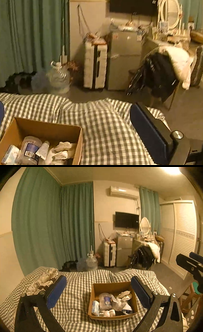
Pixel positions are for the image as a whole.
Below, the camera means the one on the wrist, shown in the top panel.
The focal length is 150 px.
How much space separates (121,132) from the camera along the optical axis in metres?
0.457

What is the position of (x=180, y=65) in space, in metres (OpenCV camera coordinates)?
(0.638, -0.105, 1.083)

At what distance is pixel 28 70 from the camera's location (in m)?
2.228

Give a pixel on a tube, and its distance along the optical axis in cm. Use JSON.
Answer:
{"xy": [43, 149], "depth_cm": 39.5}

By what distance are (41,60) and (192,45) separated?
7.657ft

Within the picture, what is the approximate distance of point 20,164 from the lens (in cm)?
38.2

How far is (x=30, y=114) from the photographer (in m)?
0.541

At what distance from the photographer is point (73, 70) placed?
1.980m

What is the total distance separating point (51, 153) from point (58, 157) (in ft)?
0.132

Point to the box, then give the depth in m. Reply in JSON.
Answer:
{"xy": [43, 131], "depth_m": 0.446}

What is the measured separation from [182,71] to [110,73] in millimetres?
1032

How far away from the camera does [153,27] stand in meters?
1.955

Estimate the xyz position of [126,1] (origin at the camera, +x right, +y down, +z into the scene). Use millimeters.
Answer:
(392, -1083, 1852)

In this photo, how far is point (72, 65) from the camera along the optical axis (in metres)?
1.980

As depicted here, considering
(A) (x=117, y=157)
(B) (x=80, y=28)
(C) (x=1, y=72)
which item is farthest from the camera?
(B) (x=80, y=28)

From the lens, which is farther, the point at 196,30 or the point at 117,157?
the point at 196,30

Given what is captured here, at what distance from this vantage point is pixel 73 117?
1.728 ft

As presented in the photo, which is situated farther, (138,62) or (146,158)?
(138,62)

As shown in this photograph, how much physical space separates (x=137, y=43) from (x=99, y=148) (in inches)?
64.06
